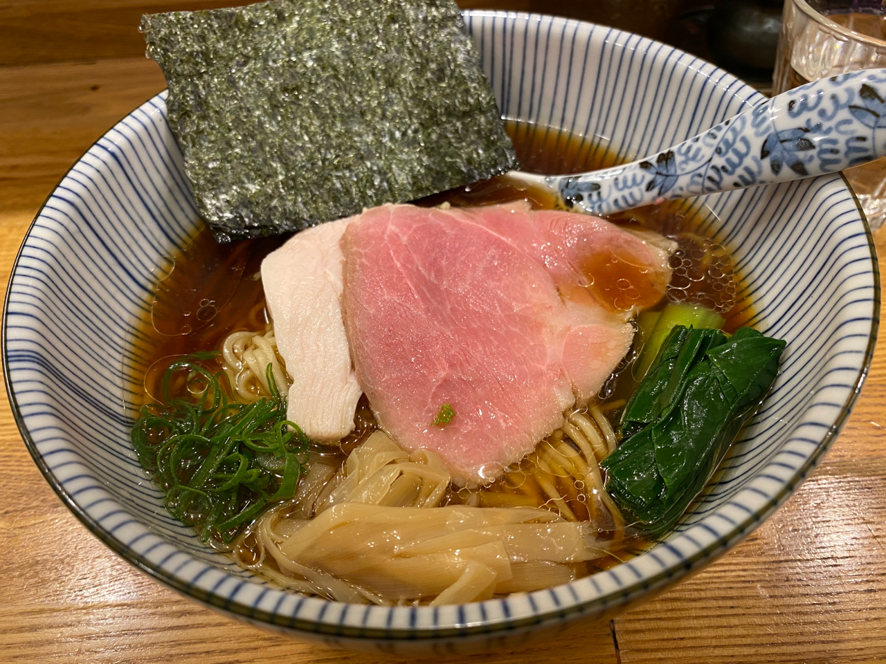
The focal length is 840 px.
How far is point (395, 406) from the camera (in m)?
0.207
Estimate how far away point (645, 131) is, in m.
0.259
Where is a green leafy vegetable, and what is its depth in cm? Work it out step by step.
Pixel: (687, 419)
Edges: (626, 511), (746, 328)
Apparent span = sqrt((746 - 626)^2 + (511 - 328)^2) = 219 px
Actual span: about 5.0 cm
Depth = focal length * actual span / apparent span = 840 * 5.0 / 219 = 19.2 cm
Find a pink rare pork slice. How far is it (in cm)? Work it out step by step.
Pixel: (488, 321)
Edges: (353, 357), (669, 272)
Apparent span = sqrt((669 - 353)^2 + (357 - 272)^2) = 327 px
Actual span: about 8.6 cm
Depth = focal length * actual span / apparent span = 840 * 8.6 / 327 = 22.1 cm
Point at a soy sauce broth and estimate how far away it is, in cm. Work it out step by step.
Pixel: (238, 293)
Edges: (136, 324), (708, 214)
Apparent span = sqrt((708 - 136)^2 + (324 - 214)^2) = 582 px
Actual span: about 16.7 cm
Depth = focal length * actual span / apparent span = 840 * 16.7 / 582 = 24.1 cm
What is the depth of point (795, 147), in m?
0.199
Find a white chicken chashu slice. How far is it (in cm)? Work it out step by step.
Pixel: (313, 330)
Edges: (302, 231), (325, 440)
Apparent span = sqrt((325 - 302)^2 + (440 - 231)^2) = 210 px
Actual span: about 5.5 cm
Depth = focal length * actual span / apparent span = 840 * 5.5 / 210 = 22.0 cm
